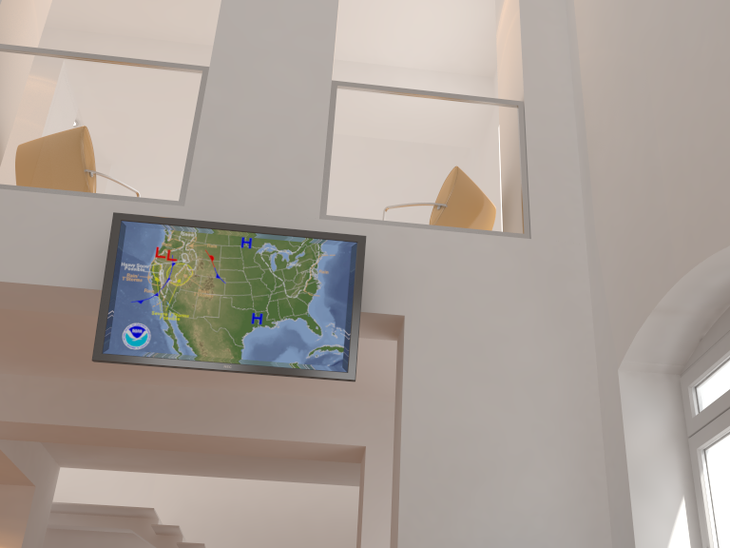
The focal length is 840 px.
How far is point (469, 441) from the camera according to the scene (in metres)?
4.50

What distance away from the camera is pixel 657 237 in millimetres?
4084

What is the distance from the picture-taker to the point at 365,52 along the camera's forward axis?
861 cm

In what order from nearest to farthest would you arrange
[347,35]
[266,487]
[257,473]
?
1. [347,35]
2. [257,473]
3. [266,487]

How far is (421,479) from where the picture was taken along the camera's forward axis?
437cm

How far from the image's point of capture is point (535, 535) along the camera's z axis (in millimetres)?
4282

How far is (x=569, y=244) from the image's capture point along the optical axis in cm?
518

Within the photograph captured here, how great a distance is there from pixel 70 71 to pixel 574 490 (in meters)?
4.00

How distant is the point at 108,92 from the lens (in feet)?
17.8

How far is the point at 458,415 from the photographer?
4.57 meters

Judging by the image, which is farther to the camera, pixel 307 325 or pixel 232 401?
pixel 232 401

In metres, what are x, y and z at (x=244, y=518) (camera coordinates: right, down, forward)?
(-1.49, 3.04, 10.45)

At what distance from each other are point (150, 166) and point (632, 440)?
3.21 metres

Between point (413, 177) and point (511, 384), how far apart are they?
58.5 inches

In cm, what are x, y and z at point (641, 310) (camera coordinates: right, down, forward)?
(139, 18, 420)

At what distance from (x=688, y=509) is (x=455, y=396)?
1319 mm

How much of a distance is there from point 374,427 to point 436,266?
246cm

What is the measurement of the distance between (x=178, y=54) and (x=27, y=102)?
3.41 m

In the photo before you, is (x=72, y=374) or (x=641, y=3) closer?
(x=641, y=3)

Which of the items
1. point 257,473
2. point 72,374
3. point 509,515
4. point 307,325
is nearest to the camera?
point 509,515

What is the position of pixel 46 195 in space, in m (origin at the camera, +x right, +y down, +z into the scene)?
(-1.86, -0.46, 5.01)

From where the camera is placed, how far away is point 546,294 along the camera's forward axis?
498 centimetres

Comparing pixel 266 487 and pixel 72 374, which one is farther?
pixel 266 487
